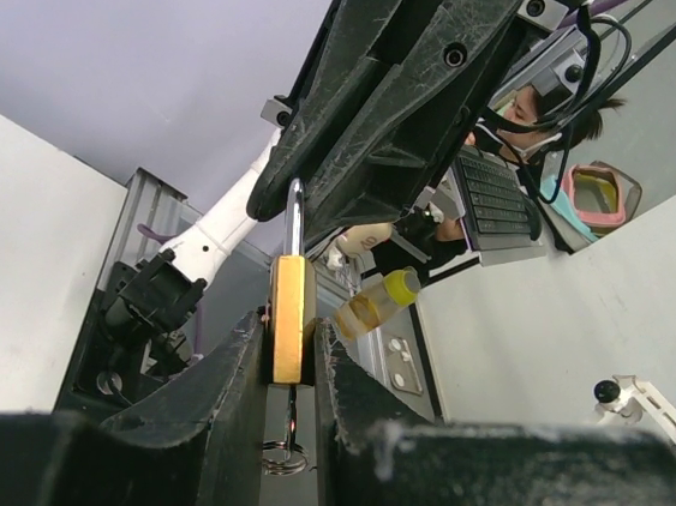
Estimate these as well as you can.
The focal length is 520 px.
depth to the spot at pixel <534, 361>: 246.1 cm.
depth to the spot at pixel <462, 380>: 269.1 cm.
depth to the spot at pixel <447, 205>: 92.2 cm.
